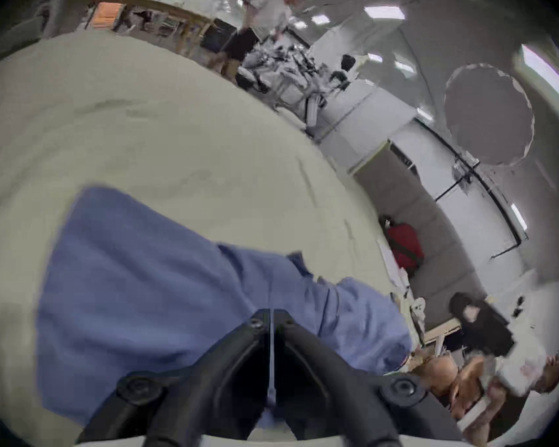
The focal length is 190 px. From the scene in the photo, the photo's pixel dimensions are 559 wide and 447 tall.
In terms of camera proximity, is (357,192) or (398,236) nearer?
(398,236)

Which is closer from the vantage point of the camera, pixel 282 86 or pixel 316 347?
pixel 316 347

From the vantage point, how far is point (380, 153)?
45.55 inches

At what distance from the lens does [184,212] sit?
6.84 inches

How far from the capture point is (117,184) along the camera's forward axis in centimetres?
13.0

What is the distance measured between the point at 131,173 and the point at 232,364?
0.638ft

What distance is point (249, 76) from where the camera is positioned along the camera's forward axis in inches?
107.45

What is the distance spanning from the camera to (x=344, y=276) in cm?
33.3

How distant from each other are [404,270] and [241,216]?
0.841m

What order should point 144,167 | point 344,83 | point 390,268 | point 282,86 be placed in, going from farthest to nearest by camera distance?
point 282,86 → point 344,83 → point 390,268 → point 144,167

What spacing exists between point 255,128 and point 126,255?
1.551 ft

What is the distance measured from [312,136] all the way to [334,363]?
2.734 m

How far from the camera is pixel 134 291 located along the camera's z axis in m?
0.101

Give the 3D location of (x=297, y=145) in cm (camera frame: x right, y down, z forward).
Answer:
(7.2, -31.0, 69.5)

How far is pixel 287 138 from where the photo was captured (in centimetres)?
65.9

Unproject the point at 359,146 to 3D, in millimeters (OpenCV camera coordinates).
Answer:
(1291, -1238, 2655)

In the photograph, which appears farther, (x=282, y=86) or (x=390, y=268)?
(x=282, y=86)

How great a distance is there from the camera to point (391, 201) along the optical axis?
99.4 cm

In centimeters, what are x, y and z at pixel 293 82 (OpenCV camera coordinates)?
(30.6, -295.6, 317.2)

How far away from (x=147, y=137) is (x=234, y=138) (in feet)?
0.642

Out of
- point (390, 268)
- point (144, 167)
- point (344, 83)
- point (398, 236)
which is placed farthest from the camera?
point (344, 83)

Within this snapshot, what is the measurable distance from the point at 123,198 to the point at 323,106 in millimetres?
2844

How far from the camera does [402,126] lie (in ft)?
7.039
